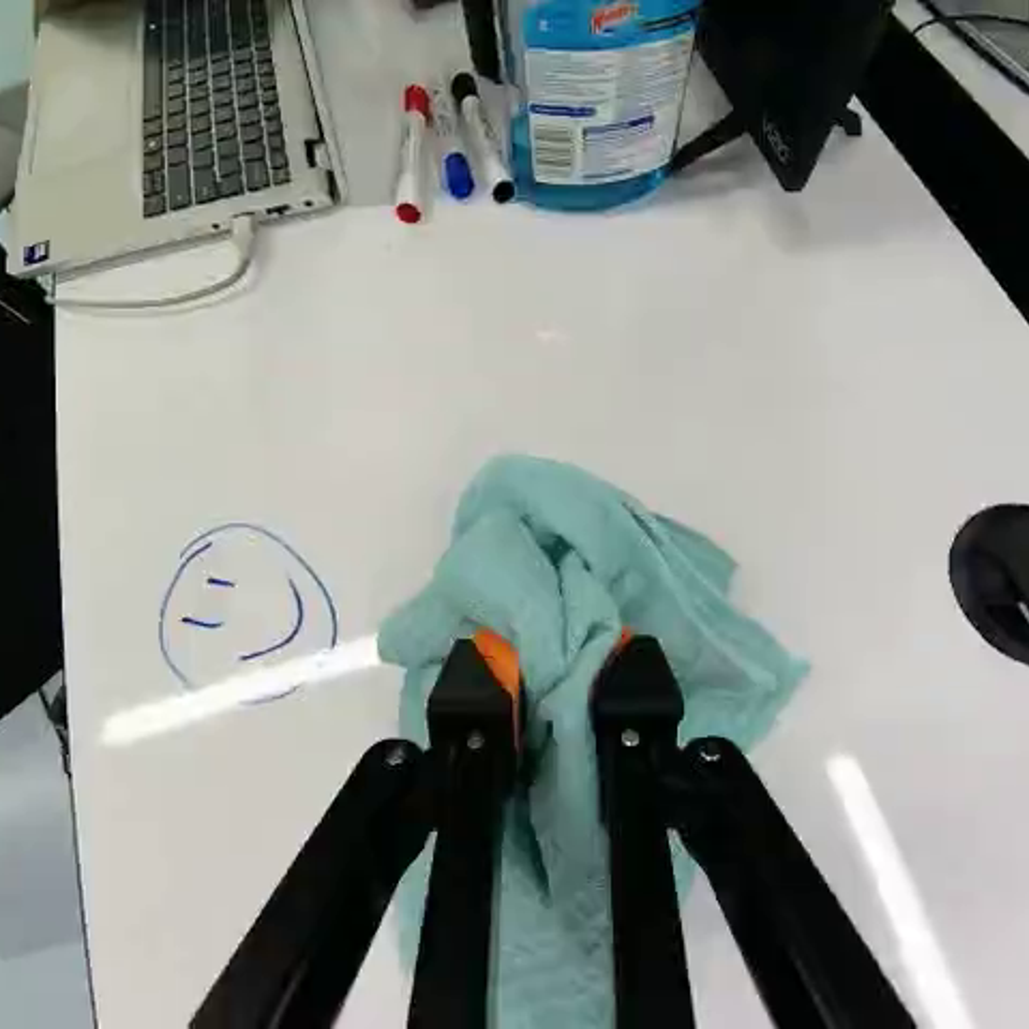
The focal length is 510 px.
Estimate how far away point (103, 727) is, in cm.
24.6
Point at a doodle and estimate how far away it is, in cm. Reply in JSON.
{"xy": [247, 614], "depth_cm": 26.7}
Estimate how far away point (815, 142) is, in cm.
27.7
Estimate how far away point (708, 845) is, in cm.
11.3
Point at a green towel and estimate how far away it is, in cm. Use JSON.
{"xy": [601, 549], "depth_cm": 15.6}
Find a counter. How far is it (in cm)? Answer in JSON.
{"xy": [815, 406], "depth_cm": 30.3}
